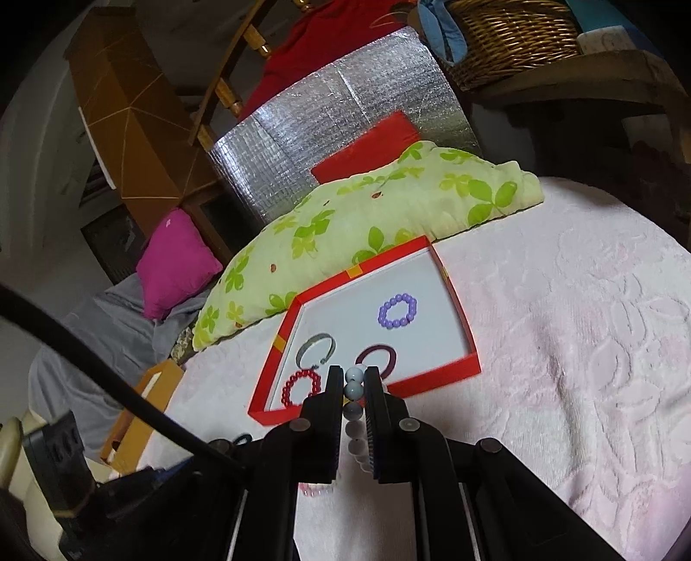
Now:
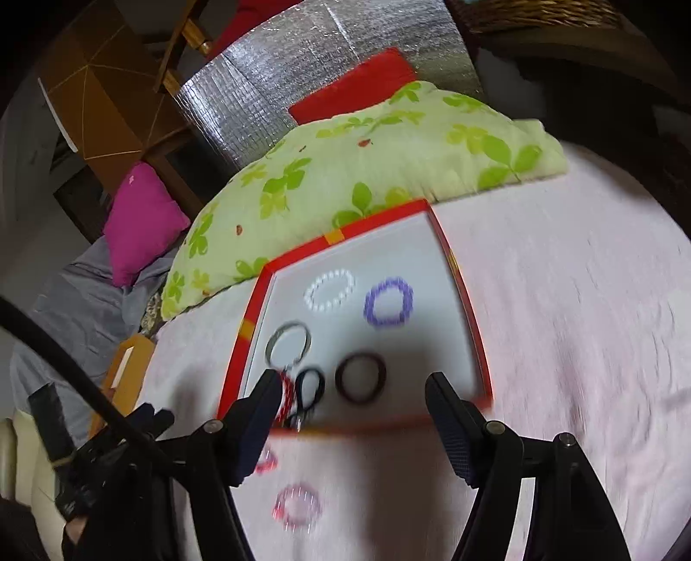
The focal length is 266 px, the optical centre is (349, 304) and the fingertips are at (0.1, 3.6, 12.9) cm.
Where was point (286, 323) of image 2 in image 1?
[314, 336]
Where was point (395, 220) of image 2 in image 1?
[403, 255]
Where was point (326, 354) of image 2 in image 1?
[348, 352]
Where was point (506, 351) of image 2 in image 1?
[491, 331]
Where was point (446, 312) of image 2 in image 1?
[442, 311]
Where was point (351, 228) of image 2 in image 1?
[367, 263]
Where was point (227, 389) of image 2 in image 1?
[259, 390]
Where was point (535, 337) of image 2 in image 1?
[515, 318]
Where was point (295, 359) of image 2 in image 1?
[321, 359]
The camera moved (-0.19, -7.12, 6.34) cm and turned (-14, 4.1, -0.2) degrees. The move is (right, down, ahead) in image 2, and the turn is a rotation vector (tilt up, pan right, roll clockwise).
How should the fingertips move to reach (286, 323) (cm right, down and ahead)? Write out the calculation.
In image 1: (314, 336)
Lens distortion: small
With the camera's turn undone = (314, 336) rotated by (14, -4.1, 0.2) degrees = (294, 270)
Disparity in y = 270 - 323 = -53 px
Pixels from centre = 270 - 304 = -34 px
Depth = (focal length * move down - pixels from centre * move ahead) / disparity = (266 * (-7.12) - (-34) * 6.34) / (-53) = (-1893.92 - (-215.56)) / (-53) = -1678.36 / (-53) = 31.7 cm
Right of the camera ≈ -7.6 cm
Down from the camera ≈ 2.4 cm
Offset = (right, down, depth) - fingertips = (-7.6, 2.4, 31.7) - (0.1, 3.6, 12.9) = (-7.7, -1.2, 18.8) cm
Is that point where the fingertips would close? no
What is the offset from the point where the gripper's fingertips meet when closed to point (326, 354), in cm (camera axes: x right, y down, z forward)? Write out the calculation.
In image 1: (348, 352)
Lens distortion: small
With the camera's turn undone = (348, 352) rotated by (14, -4.1, 0.2) degrees = (329, 286)
Disparity in y = 286 - 354 = -68 px
Pixels from centre = 286 - 304 = -18 px
Depth = (focal length * move down - pixels from centre * move ahead) / disparity = (266 * (-7.12) - (-18) * 6.34) / (-68) = (-1893.92 - (-114.12)) / (-68) = -1779.8 / (-68) = 26.2 cm
Right of the camera ≈ -2.4 cm
Down from the camera ≈ 5.0 cm
Offset = (right, down, depth) - fingertips = (-2.4, 5.0, 26.2) - (0.1, 3.6, 12.9) = (-2.5, 1.4, 13.3) cm
Is that point where the fingertips would close? no
